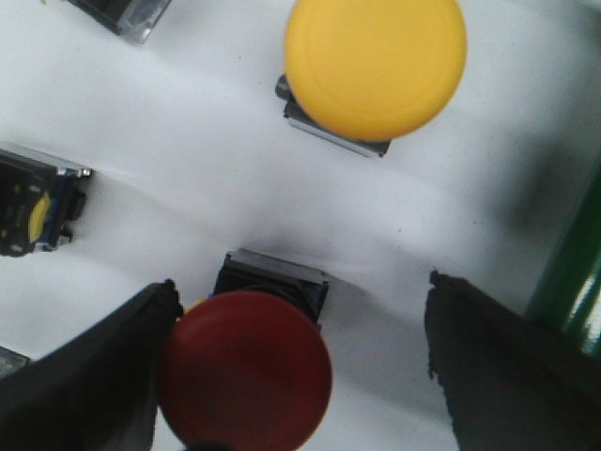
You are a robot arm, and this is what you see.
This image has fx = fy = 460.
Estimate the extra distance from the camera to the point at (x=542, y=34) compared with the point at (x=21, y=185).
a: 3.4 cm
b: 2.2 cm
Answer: a
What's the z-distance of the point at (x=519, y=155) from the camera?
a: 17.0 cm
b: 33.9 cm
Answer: a
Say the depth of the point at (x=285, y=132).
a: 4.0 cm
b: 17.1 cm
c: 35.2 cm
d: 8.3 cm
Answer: b
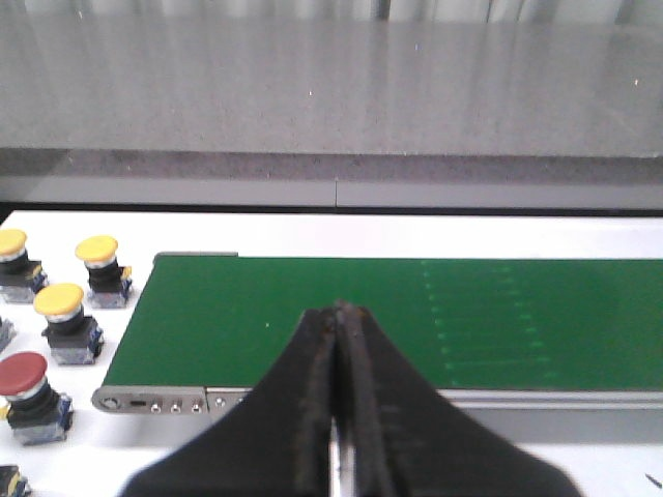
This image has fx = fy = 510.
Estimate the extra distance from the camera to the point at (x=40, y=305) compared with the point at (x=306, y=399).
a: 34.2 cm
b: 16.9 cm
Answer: a
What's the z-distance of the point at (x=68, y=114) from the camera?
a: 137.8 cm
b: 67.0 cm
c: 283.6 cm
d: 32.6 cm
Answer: b
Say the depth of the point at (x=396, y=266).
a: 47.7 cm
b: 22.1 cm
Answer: a
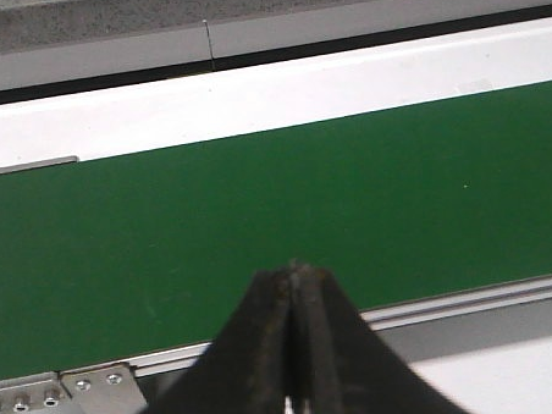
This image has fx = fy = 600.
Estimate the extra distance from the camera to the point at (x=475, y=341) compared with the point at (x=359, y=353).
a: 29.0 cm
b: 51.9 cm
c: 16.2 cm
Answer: a
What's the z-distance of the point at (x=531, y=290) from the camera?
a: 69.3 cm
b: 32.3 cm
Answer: b
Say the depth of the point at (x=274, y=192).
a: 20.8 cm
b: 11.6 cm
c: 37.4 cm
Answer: c
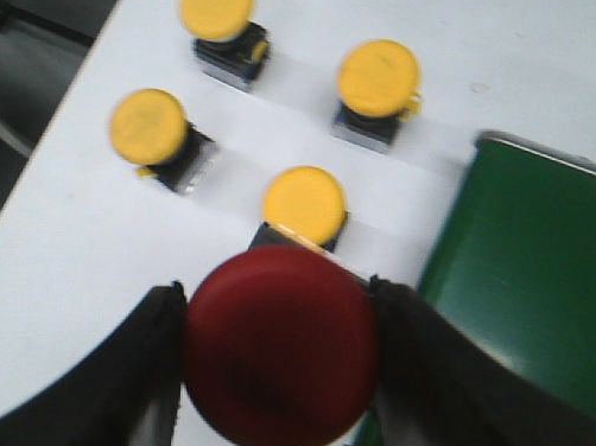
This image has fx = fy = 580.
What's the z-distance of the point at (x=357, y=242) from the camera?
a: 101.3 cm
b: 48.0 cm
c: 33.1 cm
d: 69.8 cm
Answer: c
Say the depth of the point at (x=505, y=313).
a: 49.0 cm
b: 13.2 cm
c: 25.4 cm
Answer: c
